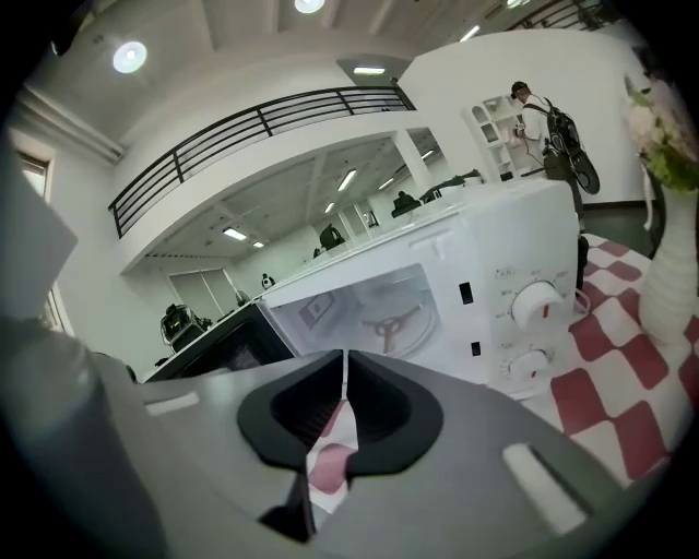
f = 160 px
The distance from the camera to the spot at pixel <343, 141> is 82 inches.
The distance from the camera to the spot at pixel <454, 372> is 8 inches.
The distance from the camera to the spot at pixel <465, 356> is 7 inches.
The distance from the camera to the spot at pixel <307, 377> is 3 inches.
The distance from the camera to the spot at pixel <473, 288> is 5 inches.
